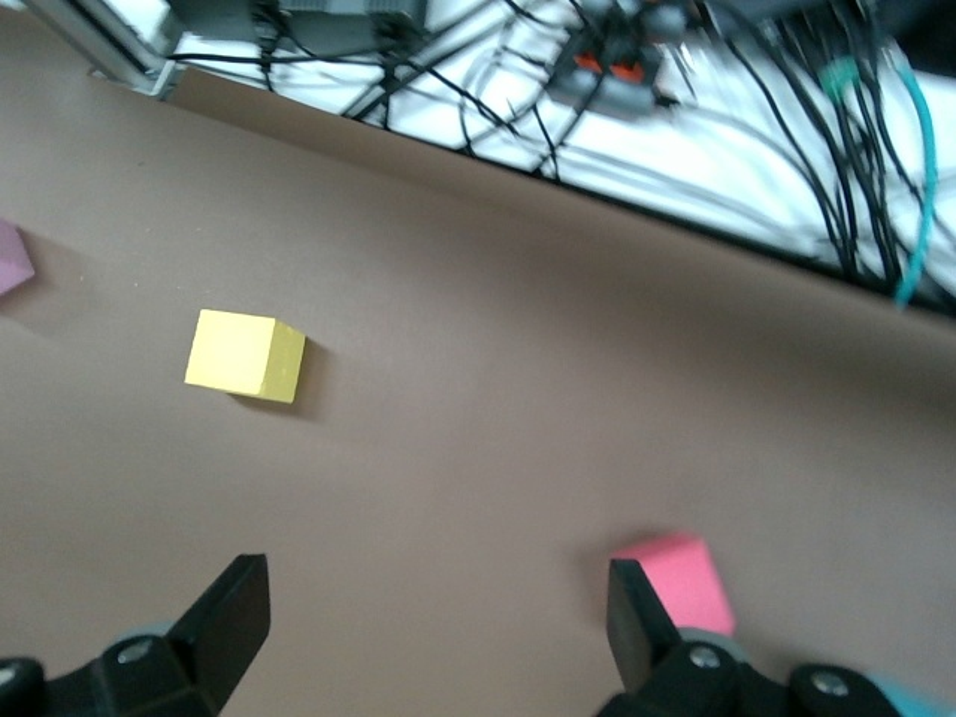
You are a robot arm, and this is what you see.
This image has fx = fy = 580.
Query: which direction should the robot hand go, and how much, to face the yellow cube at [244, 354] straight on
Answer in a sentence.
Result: Lining the jaws up with the yellow cube at [244, 354] requires a translation of 16.7 cm to the left and 3.2 cm up.
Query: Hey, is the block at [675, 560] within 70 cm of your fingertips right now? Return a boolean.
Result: true
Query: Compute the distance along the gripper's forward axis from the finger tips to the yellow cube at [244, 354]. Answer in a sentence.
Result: The axial distance from the jaws to the yellow cube at [244, 354] is 28.1 cm.
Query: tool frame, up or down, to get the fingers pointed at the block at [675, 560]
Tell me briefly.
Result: Move the gripper down.
